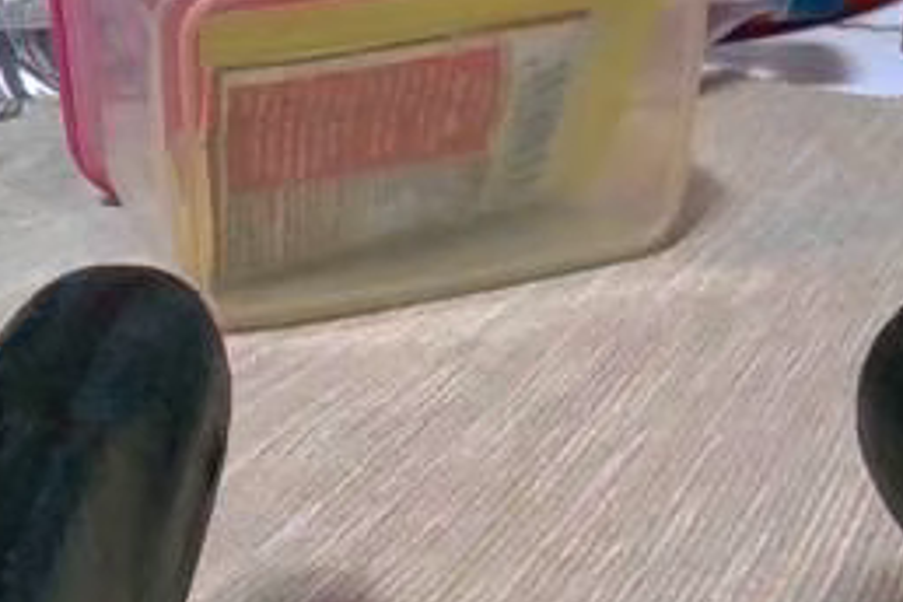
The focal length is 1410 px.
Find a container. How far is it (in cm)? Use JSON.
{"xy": [376, 61], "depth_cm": 20.1}
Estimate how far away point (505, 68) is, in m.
0.210
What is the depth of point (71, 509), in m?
0.070
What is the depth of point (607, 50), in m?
0.215
